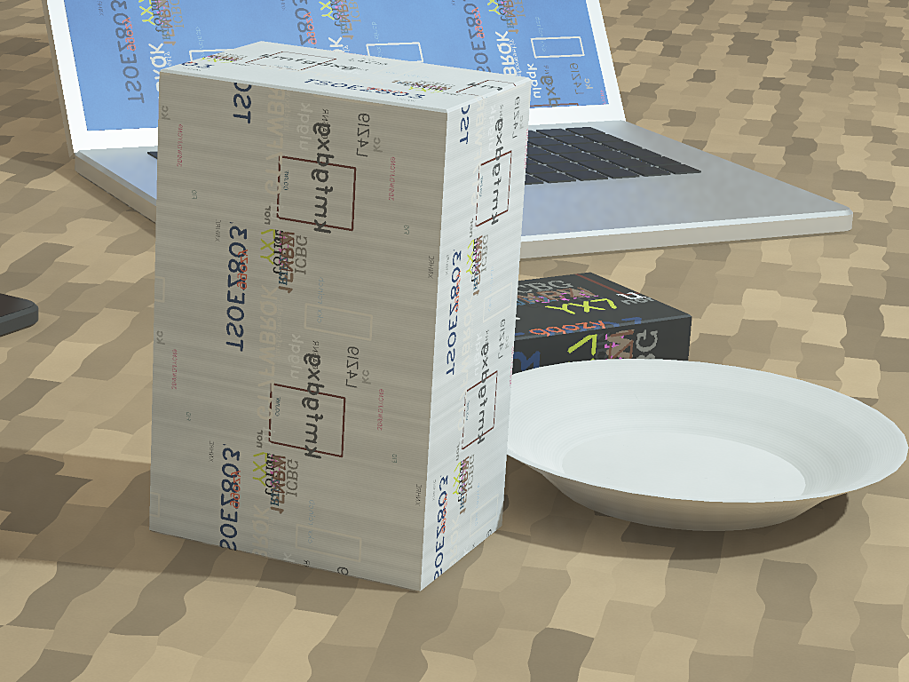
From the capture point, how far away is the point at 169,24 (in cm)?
127.2

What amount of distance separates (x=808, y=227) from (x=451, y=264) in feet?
1.662

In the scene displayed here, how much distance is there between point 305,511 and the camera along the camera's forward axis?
0.745 meters

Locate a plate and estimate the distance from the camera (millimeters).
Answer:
[695, 441], 873 millimeters

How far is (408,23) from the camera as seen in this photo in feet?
4.386

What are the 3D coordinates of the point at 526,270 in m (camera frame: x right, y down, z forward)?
(0.033, -0.032, 1.103)

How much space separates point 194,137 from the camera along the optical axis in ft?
2.390

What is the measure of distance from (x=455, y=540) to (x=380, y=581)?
0.030 meters

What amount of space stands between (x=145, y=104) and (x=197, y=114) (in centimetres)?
53.7

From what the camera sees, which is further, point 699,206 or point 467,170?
point 699,206

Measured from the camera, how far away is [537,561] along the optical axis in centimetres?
76.5

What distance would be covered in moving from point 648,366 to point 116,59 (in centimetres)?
45.5

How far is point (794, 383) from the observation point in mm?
890

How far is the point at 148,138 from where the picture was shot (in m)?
1.250

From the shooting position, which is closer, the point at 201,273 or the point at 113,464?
the point at 201,273

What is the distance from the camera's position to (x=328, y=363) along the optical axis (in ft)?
2.391

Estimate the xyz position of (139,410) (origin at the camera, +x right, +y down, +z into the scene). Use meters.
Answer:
(-0.114, 0.025, 0.884)
